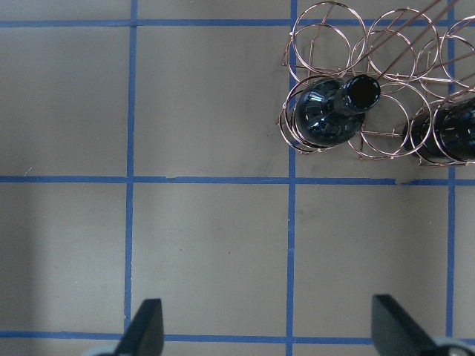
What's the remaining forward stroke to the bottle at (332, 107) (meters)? ~0.171 m
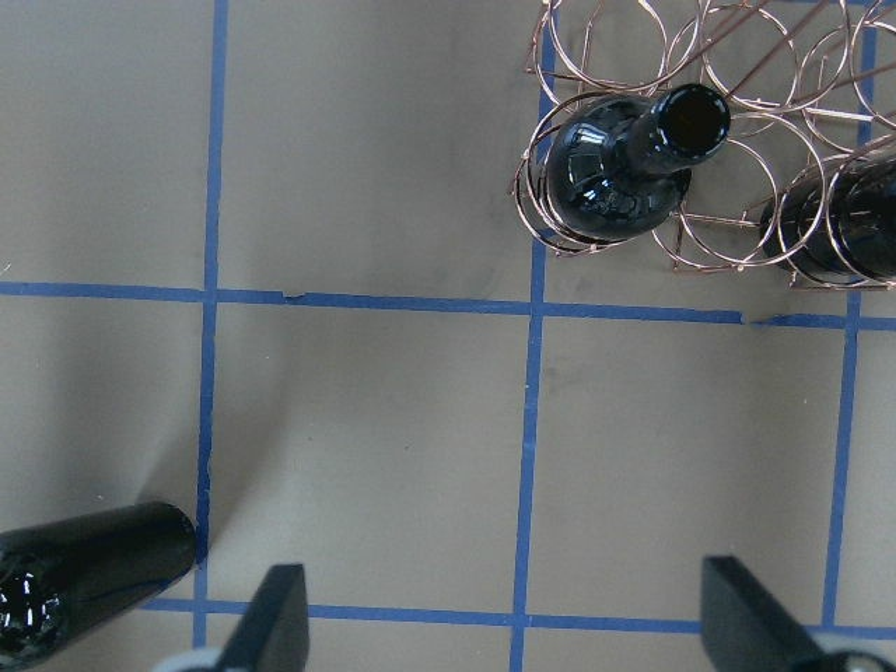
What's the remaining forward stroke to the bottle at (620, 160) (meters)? ~0.144 m
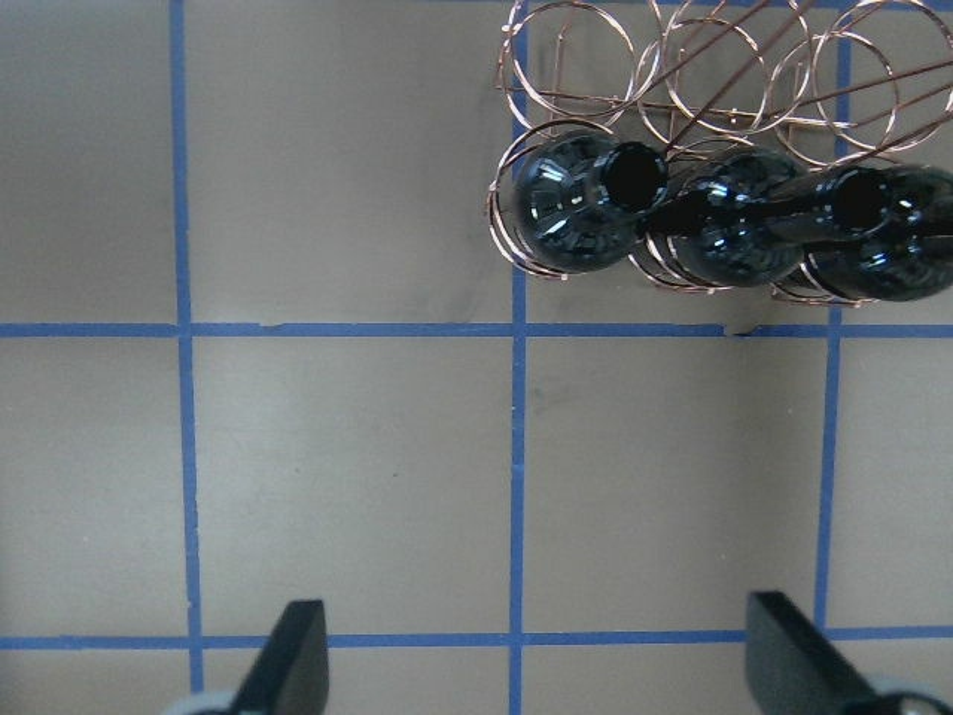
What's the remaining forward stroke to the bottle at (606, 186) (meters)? ~0.105 m
